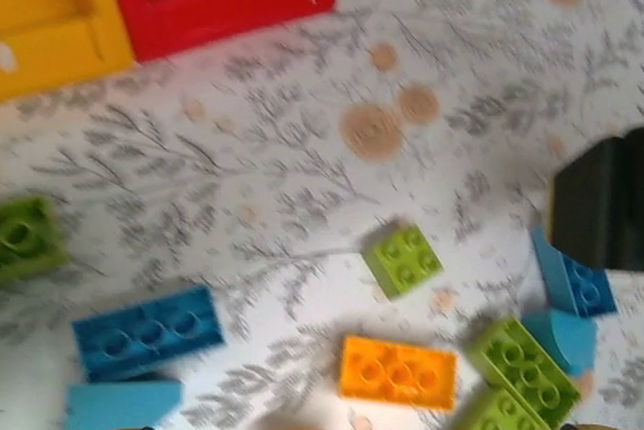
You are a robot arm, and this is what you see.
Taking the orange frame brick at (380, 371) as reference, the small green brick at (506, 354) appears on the right side in the photo.
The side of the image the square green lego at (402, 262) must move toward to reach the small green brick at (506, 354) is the right.
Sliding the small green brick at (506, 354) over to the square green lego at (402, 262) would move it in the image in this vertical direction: up.
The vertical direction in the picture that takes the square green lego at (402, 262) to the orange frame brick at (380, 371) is down.
